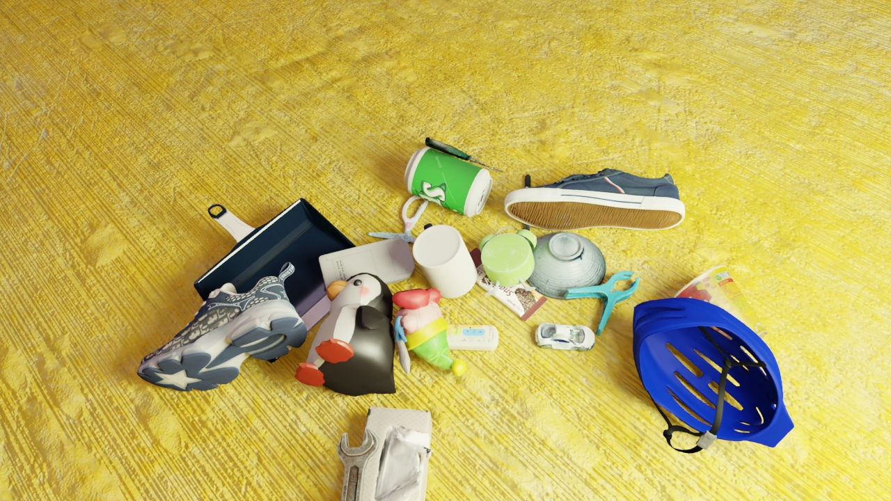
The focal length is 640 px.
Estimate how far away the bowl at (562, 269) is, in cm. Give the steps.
Edges: (534, 265), (606, 265)
Physical size ≈ 11.5 cm
Apparent size = 606 − 534 = 72 px
Distance from the camera = focal length × physical size ÷ apparent size = 640 × 11.5 ÷ 72 = 102.2 cm
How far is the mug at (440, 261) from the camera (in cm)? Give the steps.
Edges: (425, 228), (466, 293)
Physical size ≈ 12.2 cm
Apparent size = √((466 − 425)² + (293 − 228)²) = 77 px
Distance from the camera = focal length × physical size ÷ apparent size = 640 × 12.2 ÷ 77 = 101.4 cm
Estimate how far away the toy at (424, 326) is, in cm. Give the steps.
Edges: (409, 290), (409, 373)
Physical size ≈ 12.1 cm
Apparent size = 373 − 290 = 83 px
Distance from the camera = focal length × physical size ÷ apparent size = 640 × 12.1 ÷ 83 = 93.3 cm
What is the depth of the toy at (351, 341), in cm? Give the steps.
Edges: (357, 274), (357, 395)
Physical size ≈ 18.1 cm
Apparent size = 395 − 274 = 121 px
Distance from the camera = focal length × physical size ÷ apparent size = 640 × 18.1 ÷ 121 = 95.7 cm
